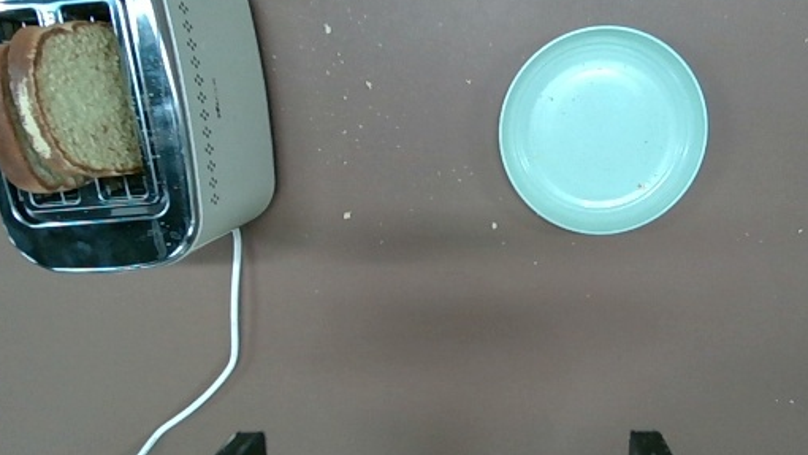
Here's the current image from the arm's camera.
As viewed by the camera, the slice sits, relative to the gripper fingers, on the left.
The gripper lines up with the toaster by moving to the left.
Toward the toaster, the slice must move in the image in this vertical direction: up.
